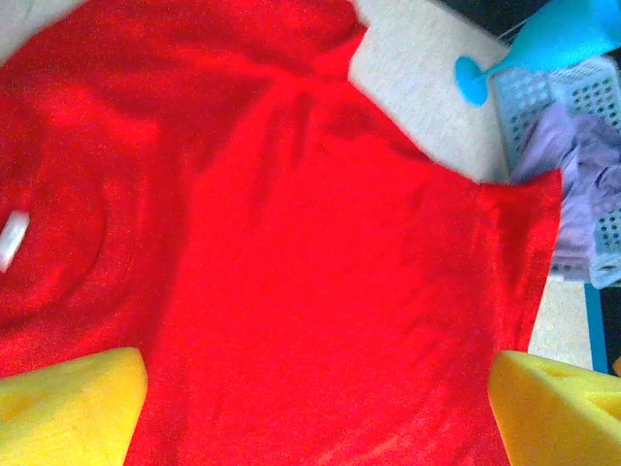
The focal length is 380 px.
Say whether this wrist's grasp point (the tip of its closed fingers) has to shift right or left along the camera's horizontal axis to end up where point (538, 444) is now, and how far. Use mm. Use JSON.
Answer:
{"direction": "right", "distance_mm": 44}

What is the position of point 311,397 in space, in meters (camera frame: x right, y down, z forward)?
(0.001, 0.144, 0.329)

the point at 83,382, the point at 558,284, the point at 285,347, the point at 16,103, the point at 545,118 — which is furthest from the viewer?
the point at 558,284

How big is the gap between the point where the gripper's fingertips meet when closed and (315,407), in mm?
265

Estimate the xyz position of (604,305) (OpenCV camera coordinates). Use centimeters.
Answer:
(53.5, 13.3, 68.1)

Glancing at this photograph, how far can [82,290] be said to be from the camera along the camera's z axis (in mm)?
251

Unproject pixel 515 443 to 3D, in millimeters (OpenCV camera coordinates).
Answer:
(45, 46, 82)

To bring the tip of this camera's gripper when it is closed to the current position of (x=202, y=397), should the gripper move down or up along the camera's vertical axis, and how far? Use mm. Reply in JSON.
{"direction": "down", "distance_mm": 89}

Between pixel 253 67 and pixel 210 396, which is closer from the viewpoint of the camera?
pixel 210 396

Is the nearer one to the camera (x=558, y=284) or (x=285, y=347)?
(x=285, y=347)

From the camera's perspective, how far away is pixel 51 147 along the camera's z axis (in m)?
0.248

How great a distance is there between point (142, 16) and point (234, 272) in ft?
0.708

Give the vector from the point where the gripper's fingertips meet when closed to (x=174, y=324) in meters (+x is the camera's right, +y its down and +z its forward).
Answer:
(-0.101, 0.033, 0.182)

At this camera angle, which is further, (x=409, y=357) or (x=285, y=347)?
(x=409, y=357)

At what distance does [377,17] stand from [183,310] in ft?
1.304

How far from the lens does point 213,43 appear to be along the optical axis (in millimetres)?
324

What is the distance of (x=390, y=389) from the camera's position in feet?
1.241

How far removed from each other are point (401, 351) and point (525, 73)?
424 millimetres

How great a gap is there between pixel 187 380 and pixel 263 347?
0.208 feet

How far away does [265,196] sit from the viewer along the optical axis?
32.7 centimetres

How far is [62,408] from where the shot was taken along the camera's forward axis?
0.065 metres

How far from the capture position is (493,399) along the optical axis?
92mm

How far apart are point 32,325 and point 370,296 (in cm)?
27.5

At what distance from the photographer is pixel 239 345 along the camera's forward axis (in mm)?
299

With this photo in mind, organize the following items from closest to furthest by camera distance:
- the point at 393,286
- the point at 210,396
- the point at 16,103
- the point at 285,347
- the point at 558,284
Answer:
the point at 16,103, the point at 210,396, the point at 285,347, the point at 393,286, the point at 558,284

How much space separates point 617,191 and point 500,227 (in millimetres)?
290

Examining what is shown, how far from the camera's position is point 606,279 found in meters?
0.510
